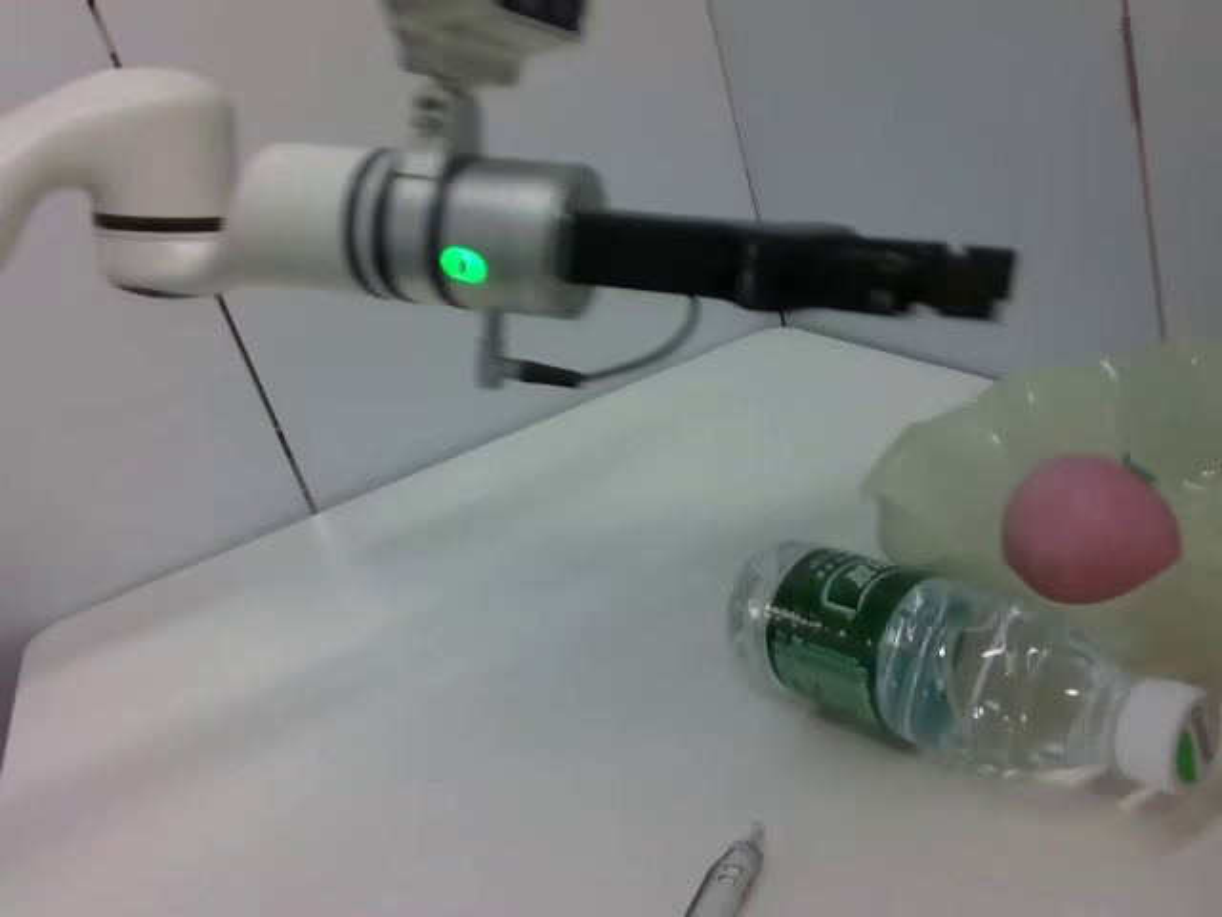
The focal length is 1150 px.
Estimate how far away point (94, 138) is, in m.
0.421
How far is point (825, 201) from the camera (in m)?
0.823
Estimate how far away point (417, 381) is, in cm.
85.9
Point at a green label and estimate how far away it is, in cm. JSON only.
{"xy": [833, 602], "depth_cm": 42.6}
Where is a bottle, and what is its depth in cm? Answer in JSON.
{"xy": [965, 673], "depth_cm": 38.3}
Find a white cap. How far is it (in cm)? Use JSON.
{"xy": [1165, 746], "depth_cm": 33.8}
